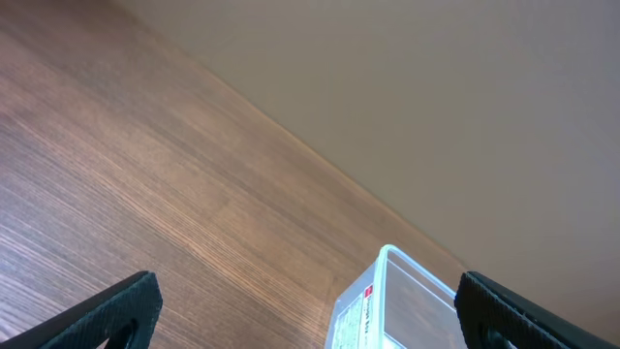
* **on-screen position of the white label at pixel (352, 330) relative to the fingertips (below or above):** below
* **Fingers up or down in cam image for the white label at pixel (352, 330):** down
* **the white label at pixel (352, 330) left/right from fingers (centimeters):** 4 to the right
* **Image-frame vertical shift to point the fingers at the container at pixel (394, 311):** down
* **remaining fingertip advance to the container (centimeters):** 18
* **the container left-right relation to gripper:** right
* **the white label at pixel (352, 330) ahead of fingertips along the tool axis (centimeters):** 12
